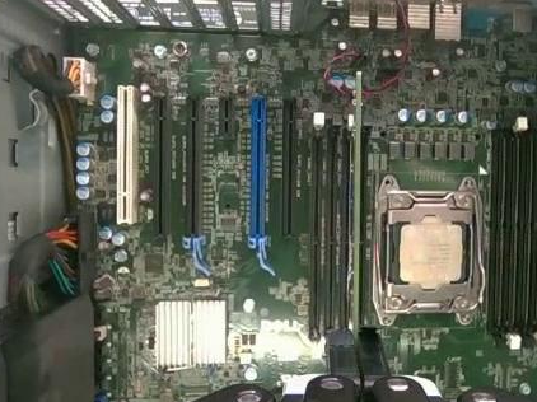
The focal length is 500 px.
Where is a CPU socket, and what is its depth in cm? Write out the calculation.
Location: (428, 232)
Opposite edges: (428, 191), (428, 313)
Size in the image = 313 − 191 = 122 px
True size ≈ 8.3 cm
Distance from the camera = focal length × true size / size in the image = 500 × 8.3 / 122 = 34.0 cm
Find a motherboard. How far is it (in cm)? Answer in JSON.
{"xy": [286, 191], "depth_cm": 33.2}
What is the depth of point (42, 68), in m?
0.26
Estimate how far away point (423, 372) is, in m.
0.35
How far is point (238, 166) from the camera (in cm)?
32.9
